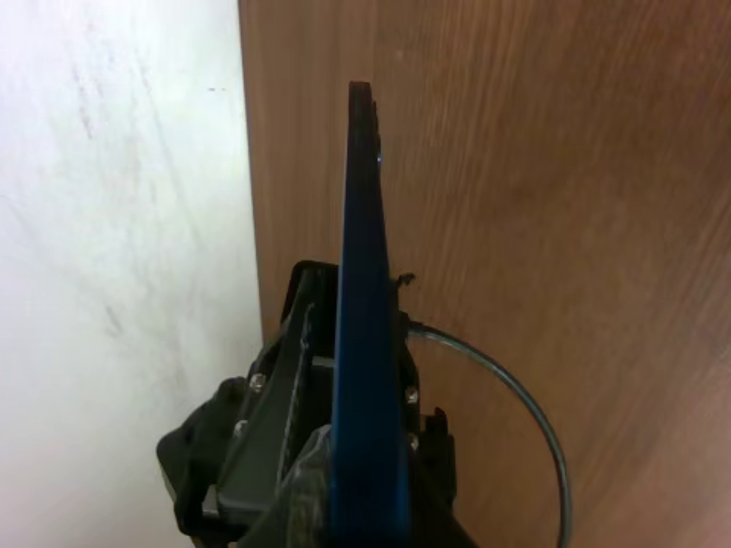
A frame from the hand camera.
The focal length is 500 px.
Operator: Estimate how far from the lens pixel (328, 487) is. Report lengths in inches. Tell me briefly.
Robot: The depth of pixel (328, 487) is 2.8 inches.
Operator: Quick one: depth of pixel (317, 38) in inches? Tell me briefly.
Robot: The camera is separated from pixel (317, 38) by 15.0 inches.
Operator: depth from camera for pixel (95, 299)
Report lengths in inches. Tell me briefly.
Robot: The range from the camera to pixel (95, 299) is 17.3 inches.
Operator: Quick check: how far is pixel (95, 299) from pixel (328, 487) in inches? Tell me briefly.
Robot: Straight-line distance, pixel (95, 299) to pixel (328, 487): 17.2 inches.
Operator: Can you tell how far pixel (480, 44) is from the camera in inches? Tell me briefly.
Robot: Measured from the camera, pixel (480, 44) is 11.9 inches away.
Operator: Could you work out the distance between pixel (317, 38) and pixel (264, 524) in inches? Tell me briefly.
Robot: The vector from pixel (317, 38) to pixel (264, 524) has a length of 15.2 inches.
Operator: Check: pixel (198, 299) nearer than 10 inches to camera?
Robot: nope
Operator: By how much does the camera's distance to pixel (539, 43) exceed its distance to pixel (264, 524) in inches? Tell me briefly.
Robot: From the camera, pixel (539, 43) is more distant than pixel (264, 524) by 8.7 inches.
